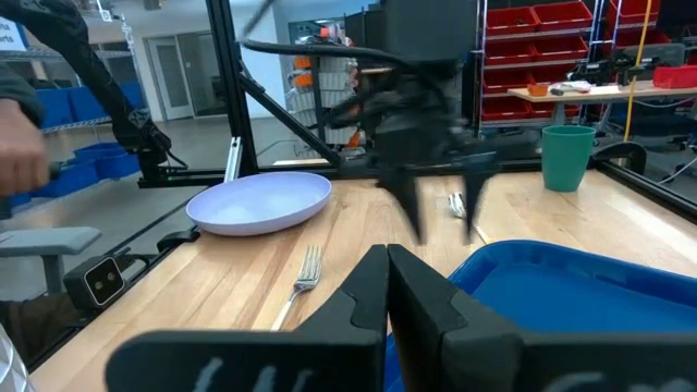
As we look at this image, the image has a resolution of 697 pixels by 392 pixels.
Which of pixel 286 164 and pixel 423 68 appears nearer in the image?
pixel 423 68

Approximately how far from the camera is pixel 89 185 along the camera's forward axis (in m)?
2.722

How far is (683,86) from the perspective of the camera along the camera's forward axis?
1.924 metres

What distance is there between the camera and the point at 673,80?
1.928 meters

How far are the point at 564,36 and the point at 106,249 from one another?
426.8 centimetres

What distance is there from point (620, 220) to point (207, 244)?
0.564 meters

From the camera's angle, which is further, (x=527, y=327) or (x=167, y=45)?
(x=167, y=45)

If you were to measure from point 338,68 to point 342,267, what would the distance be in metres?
2.219

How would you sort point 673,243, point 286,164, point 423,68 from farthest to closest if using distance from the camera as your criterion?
point 286,164, point 673,243, point 423,68

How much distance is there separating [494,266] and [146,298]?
387 millimetres

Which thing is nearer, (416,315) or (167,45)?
(416,315)

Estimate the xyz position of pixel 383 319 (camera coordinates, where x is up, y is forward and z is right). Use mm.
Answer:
(-22, 62, 6)

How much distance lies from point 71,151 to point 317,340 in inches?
147.97

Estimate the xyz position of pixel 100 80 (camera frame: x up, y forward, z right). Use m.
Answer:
(0.208, 0.613, -0.440)

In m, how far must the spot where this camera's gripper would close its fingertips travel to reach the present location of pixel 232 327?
0.276

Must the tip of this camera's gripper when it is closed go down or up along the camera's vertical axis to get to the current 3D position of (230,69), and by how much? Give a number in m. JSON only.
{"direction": "up", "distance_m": 0.267}

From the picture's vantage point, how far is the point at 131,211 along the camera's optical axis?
2.795m

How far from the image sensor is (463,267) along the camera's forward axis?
1.191 ft

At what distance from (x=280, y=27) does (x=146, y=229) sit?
9.848 feet

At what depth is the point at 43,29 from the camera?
0.548 metres

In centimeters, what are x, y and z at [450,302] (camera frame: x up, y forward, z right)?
(-2.0, 6.8, 1.9)

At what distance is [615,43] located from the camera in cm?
332.9

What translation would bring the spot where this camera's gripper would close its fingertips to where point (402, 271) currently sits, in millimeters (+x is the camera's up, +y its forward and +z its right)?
(1, -25, 2)

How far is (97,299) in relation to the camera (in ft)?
1.196

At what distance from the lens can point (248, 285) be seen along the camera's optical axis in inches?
15.51

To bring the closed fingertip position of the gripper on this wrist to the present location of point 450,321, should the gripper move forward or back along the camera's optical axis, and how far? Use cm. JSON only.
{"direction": "back", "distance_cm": 4.9}

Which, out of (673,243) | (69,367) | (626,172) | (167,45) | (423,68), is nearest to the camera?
(423,68)
